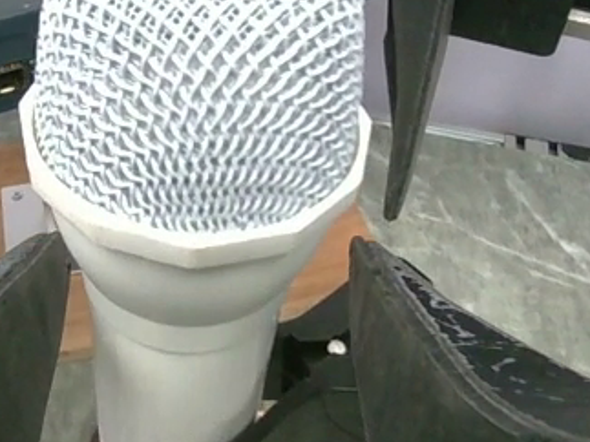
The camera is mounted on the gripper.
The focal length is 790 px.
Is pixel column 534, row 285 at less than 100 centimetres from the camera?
Yes
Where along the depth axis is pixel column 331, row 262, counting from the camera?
Roughly 59.0 centimetres from the viewpoint.
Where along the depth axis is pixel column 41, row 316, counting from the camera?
Approximately 12.6 centimetres.
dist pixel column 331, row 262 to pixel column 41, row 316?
My estimate is 46.9 centimetres.
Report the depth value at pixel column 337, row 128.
Roughly 10.4 centimetres.
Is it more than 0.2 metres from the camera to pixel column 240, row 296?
No
